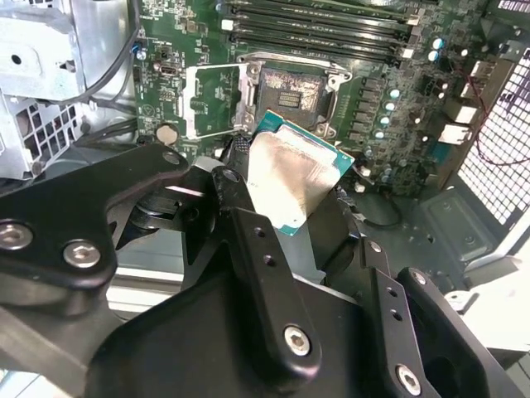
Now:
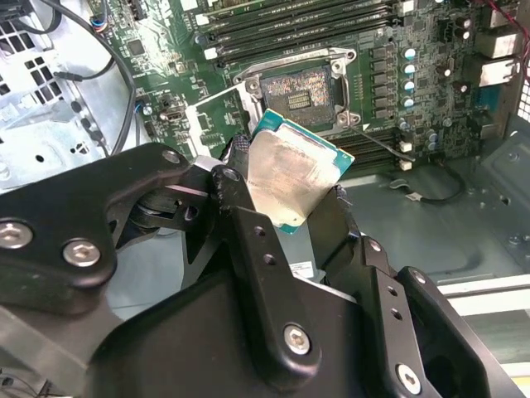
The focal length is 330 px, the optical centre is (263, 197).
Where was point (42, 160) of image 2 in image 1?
[19, 62]
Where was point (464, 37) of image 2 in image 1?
[439, 96]
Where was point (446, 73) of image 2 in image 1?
[416, 121]
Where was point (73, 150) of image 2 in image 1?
[59, 64]
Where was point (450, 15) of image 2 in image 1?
[434, 74]
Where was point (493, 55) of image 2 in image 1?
[456, 120]
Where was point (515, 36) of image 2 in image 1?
[475, 110]
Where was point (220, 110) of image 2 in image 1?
[214, 82]
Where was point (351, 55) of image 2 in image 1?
[347, 76]
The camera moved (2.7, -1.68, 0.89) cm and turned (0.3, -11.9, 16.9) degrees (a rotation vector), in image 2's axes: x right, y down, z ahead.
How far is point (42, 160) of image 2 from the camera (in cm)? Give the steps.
Same point in image 1: (19, 62)
Lens distortion: small
Without the rotation = (19, 62) rotated by (-0.3, 11.9, -16.9) degrees = (88, 138)
Disparity in x = 88 - 42 = 46 px
Pixels from centre = 88 - 263 = -175 px
Depth = (focal length · move right - pixels from centre · move ahead) / disparity = (330 · 2.7 - (-175) · 0.89) / 46 = (891 - (-155.75)) / 46 = 1046.75 / 46 = 22.8 cm
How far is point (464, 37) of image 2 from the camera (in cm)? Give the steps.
Same point in image 1: (439, 96)
Lens distortion: small
Without the rotation = (439, 96) rotated by (-0.3, 11.9, -16.9) degrees = (493, 20)
Disparity in x = 493 - 464 = 29 px
Pixels from centre = 493 - 263 = 230 px
Depth = (focal length · move right - pixels from centre · move ahead) / disparity = (330 · 2.7 - 230 · 0.89) / 29 = (891 - 204.7) / 29 = 686.3 / 29 = 23.7 cm
